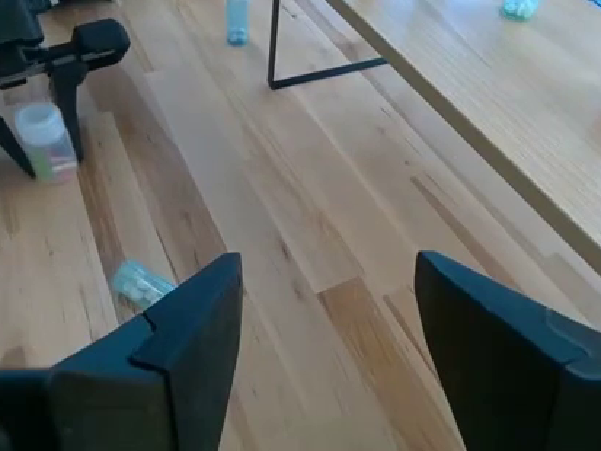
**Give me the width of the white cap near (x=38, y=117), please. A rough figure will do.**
3 centimetres

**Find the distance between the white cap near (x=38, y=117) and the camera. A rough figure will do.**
35 centimetres

